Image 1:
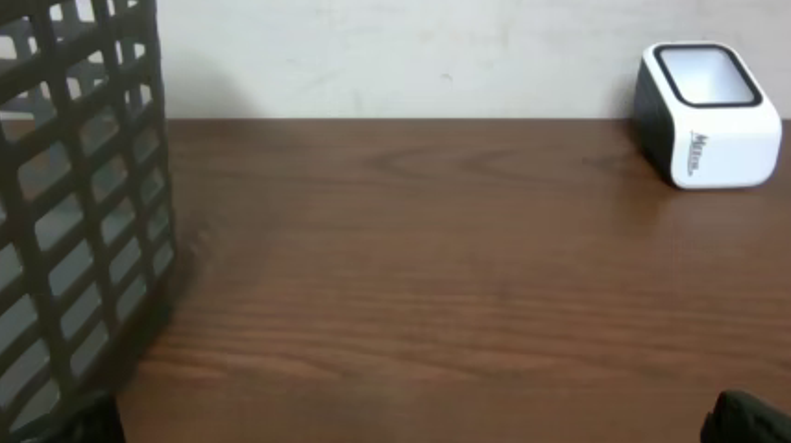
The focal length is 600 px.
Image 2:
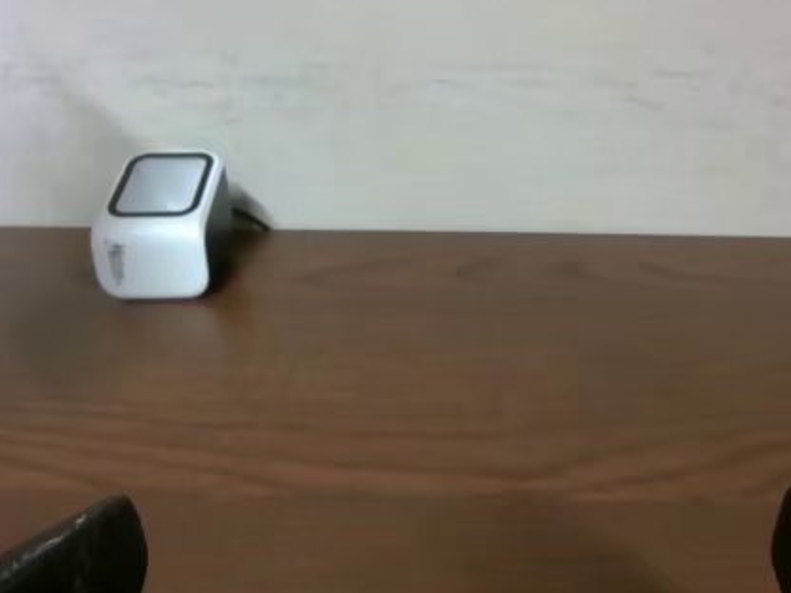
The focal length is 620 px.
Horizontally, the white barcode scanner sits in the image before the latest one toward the right.
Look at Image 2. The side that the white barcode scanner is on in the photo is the left.
